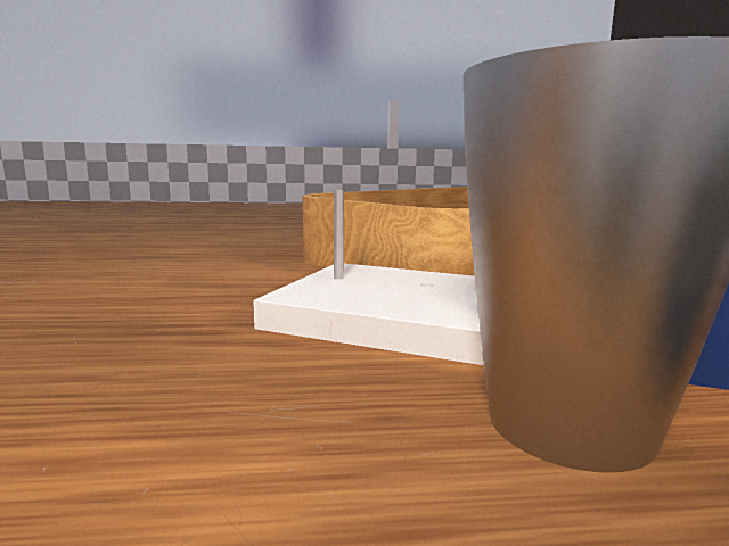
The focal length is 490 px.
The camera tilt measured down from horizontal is 13°.
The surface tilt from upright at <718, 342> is 0°.
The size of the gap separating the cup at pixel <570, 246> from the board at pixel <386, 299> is 19mm.
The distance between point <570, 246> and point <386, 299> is 132mm.
